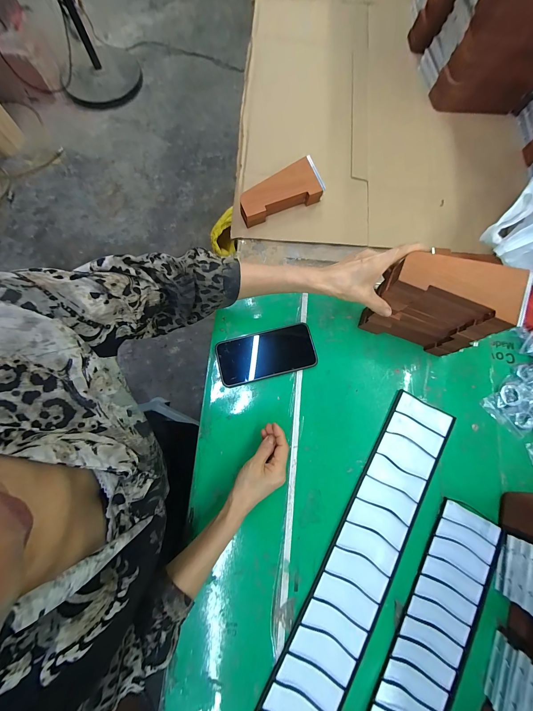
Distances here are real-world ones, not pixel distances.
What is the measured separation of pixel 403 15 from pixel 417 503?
3.405ft

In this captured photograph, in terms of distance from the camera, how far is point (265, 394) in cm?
43.8

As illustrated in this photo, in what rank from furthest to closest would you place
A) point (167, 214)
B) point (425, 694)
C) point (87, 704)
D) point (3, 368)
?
point (167, 214)
point (425, 694)
point (87, 704)
point (3, 368)

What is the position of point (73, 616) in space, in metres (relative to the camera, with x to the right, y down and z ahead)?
(-0.138, 0.188, 0.188)

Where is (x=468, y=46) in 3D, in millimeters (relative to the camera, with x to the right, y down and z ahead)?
(371, -567, 481)

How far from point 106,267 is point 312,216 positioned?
0.388 m

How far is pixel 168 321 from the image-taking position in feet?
1.123

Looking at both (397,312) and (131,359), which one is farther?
(131,359)

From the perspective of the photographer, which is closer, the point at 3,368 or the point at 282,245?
the point at 3,368

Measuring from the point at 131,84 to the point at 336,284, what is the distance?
1.966 metres

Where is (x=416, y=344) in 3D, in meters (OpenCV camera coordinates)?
(0.261, -0.020, 0.458)

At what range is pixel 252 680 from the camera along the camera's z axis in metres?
0.359

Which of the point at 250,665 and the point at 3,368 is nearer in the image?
the point at 3,368

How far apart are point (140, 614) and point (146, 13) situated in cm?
278.1

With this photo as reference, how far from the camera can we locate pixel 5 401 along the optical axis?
0.187 m

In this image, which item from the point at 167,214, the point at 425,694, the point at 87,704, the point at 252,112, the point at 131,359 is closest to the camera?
the point at 87,704

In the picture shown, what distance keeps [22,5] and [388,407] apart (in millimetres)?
2382

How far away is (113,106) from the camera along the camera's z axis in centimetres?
143.0

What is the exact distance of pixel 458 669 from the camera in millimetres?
356

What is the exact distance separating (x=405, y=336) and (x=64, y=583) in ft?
1.634

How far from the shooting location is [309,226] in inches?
19.69

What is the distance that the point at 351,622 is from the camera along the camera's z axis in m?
0.367

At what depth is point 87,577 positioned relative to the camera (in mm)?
191
